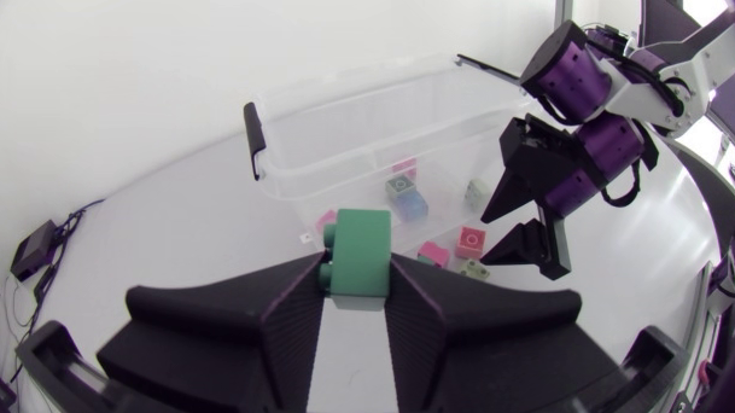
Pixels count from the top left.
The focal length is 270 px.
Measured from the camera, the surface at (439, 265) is 27.5cm away.
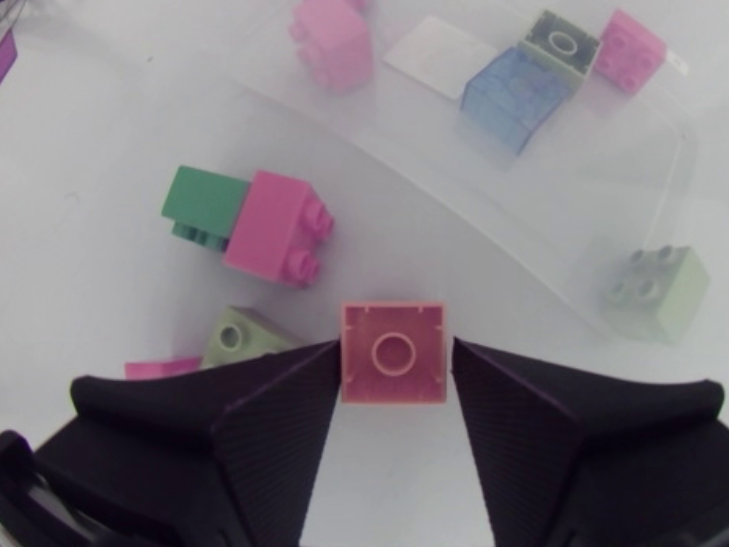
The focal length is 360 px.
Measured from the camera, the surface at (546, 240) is 12.5cm away.
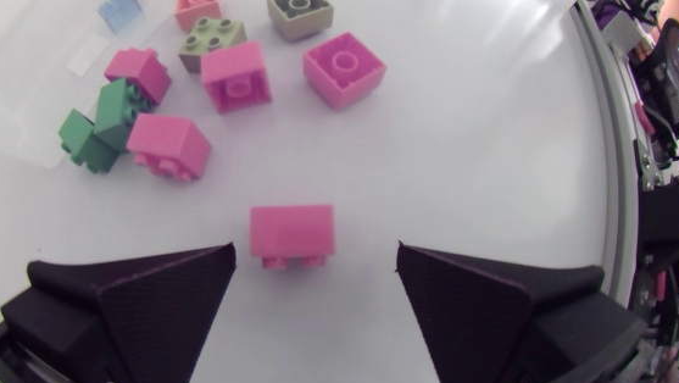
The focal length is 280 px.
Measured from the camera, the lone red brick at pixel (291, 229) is 10.0cm away.
